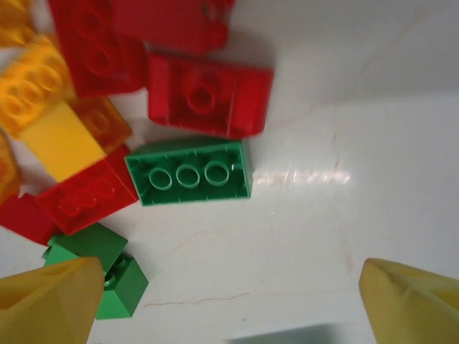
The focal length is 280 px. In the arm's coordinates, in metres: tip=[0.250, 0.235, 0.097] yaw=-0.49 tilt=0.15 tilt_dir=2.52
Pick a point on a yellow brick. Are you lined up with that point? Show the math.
Yellow brick: at (59, 140)
Going straight down, the gripper lands at: (249, 187)
Error right in the picture ≈ -0.096 m
Error up in the picture ≈ 0.023 m
Picture right, in the arm's axes = (cos(yaw), sin(yaw)) = (cos(-0.49), sin(-0.49)) = (0.882, -0.471)
Picture up, in the arm's axes = (-sin(yaw), cos(yaw)) = (0.471, 0.882)
Move = error right × picture right + error up × picture up = -0.096 × (0.882, -0.471) + 0.023 × (0.471, 0.882) = (-0.074, 0.066) m
Goal = tip + move = (0.250, 0.235) + (-0.074, 0.066) = (0.176, 0.301) m
Distance to move = √((-0.074)² + 0.066²) = 0.099 m
Lined up (within 0.02 m)? 0.099 ≥ 0.02, so no
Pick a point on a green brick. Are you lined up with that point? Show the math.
Green brick: at (126, 282)
Going straight down, the gripper lands at: (249, 187)
Error right in the picture ≈ -0.086 m
Error up in the picture ≈ -0.089 m
Picture right, in the arm's axes = (cos(yaw), sin(yaw)) = (cos(-0.49), sin(-0.49)) = (0.882, -0.471)
Picture up, in the arm's axes = (-sin(yaw), cos(yaw)) = (0.471, 0.882)
Move = error right × picture right + error up × picture up = -0.086 × (0.882, -0.471) + (-0.089) × (0.471, 0.882) = (-0.118, -0.038) m
Goal = tip + move = (0.250, 0.235) + (-0.118, -0.038) = (0.132, 0.197) m
Distance to move = √((-0.118)² + (-0.038)²) = 0.124 m
Lined up (within 0.02 m)? 0.124 ≥ 0.02, so no
